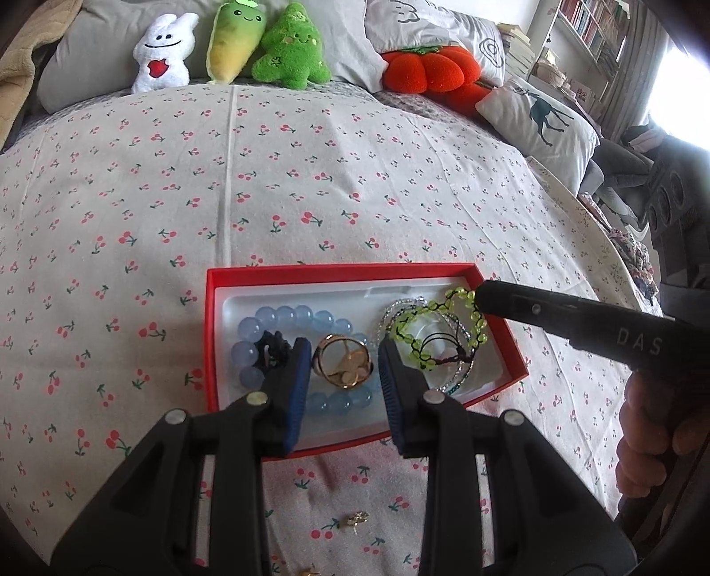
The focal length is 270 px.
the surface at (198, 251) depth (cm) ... 18.3
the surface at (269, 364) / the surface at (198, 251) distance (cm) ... 11.5
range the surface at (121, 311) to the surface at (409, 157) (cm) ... 37.3
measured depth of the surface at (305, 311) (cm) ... 13.9
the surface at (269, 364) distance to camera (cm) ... 11.7
